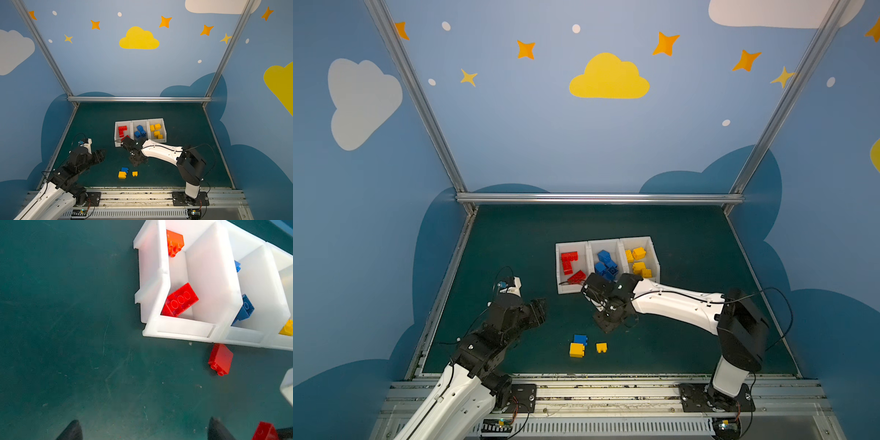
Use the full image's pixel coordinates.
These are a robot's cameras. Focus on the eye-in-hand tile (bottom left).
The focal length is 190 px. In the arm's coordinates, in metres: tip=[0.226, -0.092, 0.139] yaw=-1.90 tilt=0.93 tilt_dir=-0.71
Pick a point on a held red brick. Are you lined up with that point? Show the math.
Held red brick: at (268, 439)
Spot straight below the gripper: (88, 407)
Gap right in the picture ≈ 0.193 m
Gap up in the picture ≈ -0.033 m
Picture right, in the arm's axes = (cos(yaw), sin(yaw)) = (cos(-1.90), sin(-1.90)) = (-0.323, -0.946)
Picture up, in the arm's axes = (-sin(yaw), cos(yaw)) = (0.946, -0.323)
Move = gap right × picture right + gap up × picture up = 0.193 × (-0.323, -0.946) + (-0.033) × (0.946, -0.323) = (-0.094, -0.172) m
New position = tip + move = (0.226, -0.092) + (-0.094, -0.172) = (0.132, -0.264) m
Length of the move = √((-0.094)² + (-0.172)²) = 0.196 m
Lined up (within 0.02 m)? 0.196 ≥ 0.02, so no
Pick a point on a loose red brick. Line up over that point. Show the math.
Loose red brick: at (220, 359)
Spot straight below the gripper: (88, 407)
Gap right in the picture ≈ 0.194 m
Gap up in the picture ≈ 0.058 m
Picture right, in the arm's axes = (cos(yaw), sin(yaw)) = (cos(-1.90), sin(-1.90)) = (-0.323, -0.946)
Picture up, in the arm's axes = (-sin(yaw), cos(yaw)) = (0.946, -0.323)
Move = gap right × picture right + gap up × picture up = 0.194 × (-0.323, -0.946) + 0.058 × (0.946, -0.323) = (-0.008, -0.202) m
New position = tip + move = (0.226, -0.092) + (-0.008, -0.202) = (0.218, -0.294) m
Length of the move = √((-0.008)² + (-0.202)²) = 0.202 m
Lined up already (within 0.02 m)? 0.202 ≥ 0.02, so no
